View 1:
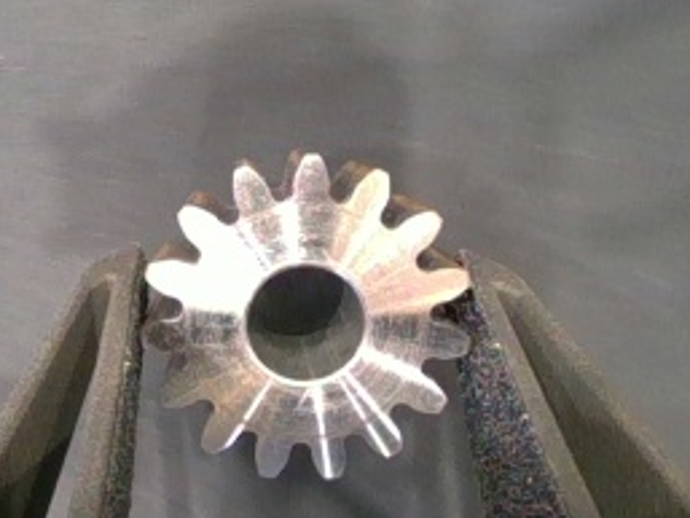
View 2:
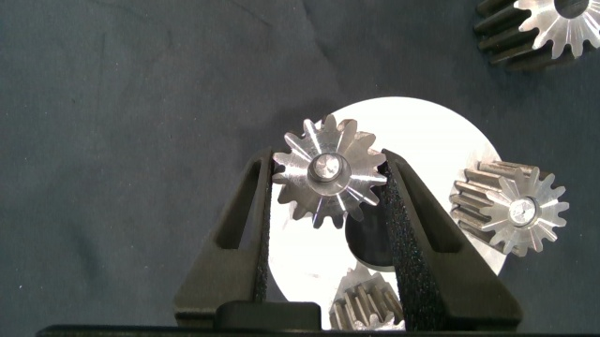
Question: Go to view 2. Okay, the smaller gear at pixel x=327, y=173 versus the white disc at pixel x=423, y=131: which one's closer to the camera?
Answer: The smaller gear.

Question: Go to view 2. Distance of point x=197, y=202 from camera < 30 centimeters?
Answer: Yep.

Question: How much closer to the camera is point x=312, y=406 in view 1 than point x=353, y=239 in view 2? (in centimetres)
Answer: 5.5 centimeters.

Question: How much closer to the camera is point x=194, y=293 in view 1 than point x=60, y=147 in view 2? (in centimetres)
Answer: 4.5 centimeters.

